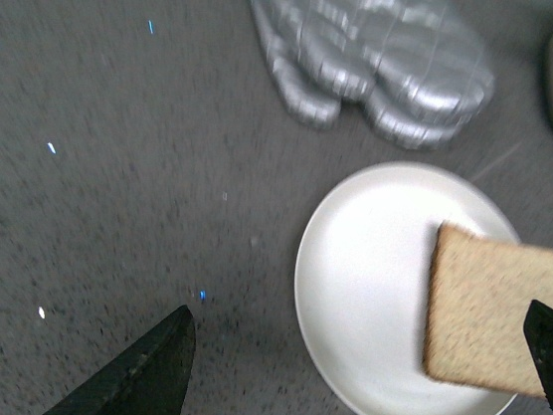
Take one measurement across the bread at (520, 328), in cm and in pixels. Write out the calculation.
Actual size ≈ 10.7 cm
Edge pixels: (510, 391), (534, 246)
Apparent size = √((534 − 510)² + (391 − 246)²) = 147 px
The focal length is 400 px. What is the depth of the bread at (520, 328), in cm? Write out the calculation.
Distance from the camera = focal length × actual size ÷ apparent size = 400 × 10.7 ÷ 147 = 29.1 cm
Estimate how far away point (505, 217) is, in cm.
34.0
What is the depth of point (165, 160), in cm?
26.4
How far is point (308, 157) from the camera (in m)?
0.299
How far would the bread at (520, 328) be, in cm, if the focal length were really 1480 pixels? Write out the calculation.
Distance from the camera = focal length × actual size ÷ apparent size = 1480 × 10.7 ÷ 147 = 107.7 cm
